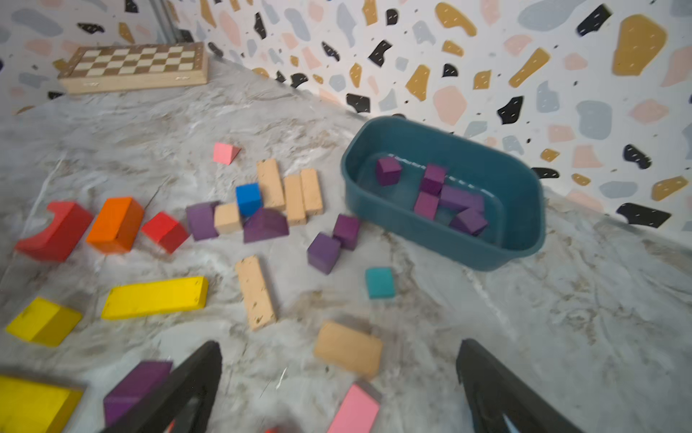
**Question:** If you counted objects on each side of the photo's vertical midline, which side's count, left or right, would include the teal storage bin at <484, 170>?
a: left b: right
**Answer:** b

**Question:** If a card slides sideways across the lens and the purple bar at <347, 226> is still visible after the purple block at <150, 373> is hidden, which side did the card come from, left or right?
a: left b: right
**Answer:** a

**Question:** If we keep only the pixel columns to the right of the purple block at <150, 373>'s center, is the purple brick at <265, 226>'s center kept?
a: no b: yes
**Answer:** b

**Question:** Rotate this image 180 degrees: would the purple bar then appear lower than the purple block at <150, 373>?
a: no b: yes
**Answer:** b

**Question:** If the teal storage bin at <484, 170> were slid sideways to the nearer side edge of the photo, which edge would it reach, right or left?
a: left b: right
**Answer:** b

